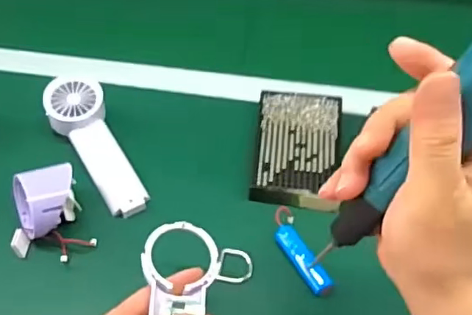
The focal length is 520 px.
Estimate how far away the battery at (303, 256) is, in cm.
46.6
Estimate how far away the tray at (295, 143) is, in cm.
54.1
